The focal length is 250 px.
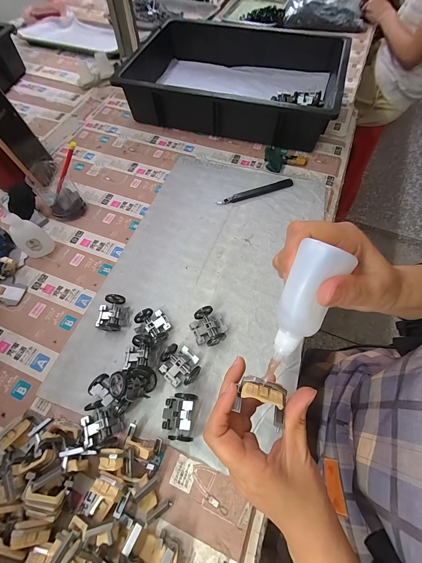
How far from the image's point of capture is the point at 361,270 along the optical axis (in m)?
0.175

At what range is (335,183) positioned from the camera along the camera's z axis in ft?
1.594

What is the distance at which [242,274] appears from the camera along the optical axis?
15.53 inches

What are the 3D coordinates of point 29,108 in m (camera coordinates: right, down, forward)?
(-0.444, -0.422, 0.621)

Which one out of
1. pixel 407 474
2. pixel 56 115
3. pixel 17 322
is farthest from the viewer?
pixel 56 115

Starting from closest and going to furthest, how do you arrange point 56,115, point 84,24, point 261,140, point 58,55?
point 261,140 → point 56,115 → point 58,55 → point 84,24

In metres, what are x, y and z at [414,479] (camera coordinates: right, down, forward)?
(0.139, 0.135, 0.173)

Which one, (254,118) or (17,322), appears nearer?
(17,322)

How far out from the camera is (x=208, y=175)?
0.503 metres

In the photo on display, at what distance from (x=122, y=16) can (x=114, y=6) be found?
0.080 ft

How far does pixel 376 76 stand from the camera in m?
0.852

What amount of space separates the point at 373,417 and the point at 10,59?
104.2 cm

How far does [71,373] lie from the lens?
0.330m

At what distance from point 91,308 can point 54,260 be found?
12.1cm

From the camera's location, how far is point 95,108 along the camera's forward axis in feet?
2.029

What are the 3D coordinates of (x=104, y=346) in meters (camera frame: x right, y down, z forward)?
(-0.144, 0.089, 0.345)

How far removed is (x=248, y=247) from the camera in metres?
0.418

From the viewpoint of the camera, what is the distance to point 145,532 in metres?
0.247

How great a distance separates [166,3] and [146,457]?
1.363 metres

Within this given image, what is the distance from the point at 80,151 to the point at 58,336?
41.0 cm

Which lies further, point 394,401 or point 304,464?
point 394,401

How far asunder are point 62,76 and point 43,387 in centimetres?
80.3
